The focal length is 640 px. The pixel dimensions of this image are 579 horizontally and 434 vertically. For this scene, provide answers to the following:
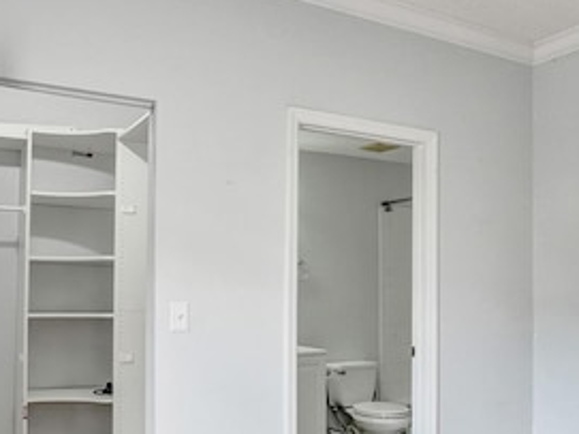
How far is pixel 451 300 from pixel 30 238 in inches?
96.8

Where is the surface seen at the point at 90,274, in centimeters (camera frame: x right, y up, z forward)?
(-123, -38, 421)

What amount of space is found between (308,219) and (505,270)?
82.0 inches

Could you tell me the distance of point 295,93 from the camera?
3189 mm

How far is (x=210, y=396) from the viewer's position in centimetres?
282

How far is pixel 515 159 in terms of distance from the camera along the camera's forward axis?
12.7ft

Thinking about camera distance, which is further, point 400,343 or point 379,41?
point 400,343

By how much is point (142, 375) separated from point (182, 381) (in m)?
1.01

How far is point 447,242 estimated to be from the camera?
11.7 ft

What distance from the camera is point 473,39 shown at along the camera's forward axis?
3743 millimetres

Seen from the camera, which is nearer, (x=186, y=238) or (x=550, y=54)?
(x=186, y=238)

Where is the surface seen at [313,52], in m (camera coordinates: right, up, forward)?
(0.13, 0.79, 3.27)

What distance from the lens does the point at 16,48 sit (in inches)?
105

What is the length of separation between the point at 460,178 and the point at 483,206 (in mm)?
240

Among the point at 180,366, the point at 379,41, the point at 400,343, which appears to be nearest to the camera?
the point at 180,366

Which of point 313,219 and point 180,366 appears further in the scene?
point 313,219

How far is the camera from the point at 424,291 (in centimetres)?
348

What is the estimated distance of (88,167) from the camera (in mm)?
4246

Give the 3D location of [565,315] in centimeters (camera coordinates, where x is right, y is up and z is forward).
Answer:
(164, -58, 361)

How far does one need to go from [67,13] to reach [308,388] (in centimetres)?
278

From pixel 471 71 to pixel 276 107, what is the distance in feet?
4.35

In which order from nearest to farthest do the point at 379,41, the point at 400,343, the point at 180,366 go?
the point at 180,366
the point at 379,41
the point at 400,343

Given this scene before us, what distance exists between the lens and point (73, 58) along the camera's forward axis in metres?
2.75
